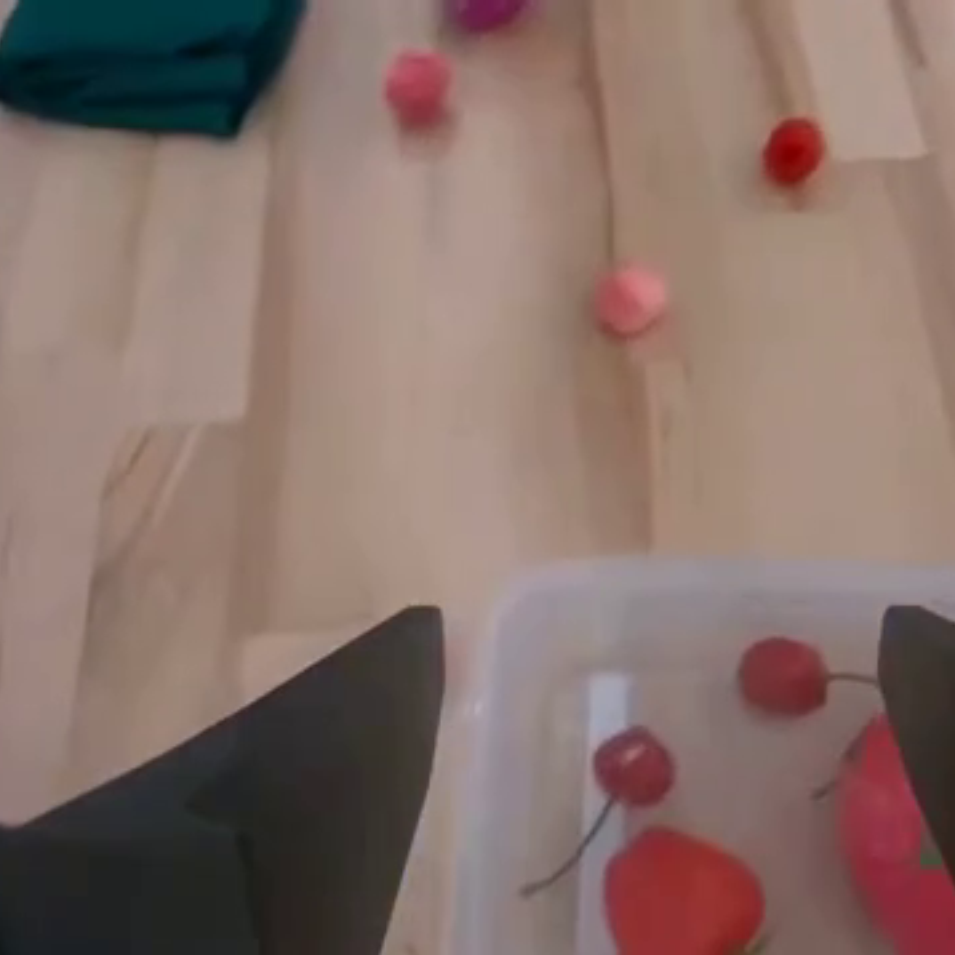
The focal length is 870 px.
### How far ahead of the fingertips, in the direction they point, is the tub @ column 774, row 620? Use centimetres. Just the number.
15.1

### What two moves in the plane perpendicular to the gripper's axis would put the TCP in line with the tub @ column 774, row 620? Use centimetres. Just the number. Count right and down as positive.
(4.8, 8.3)

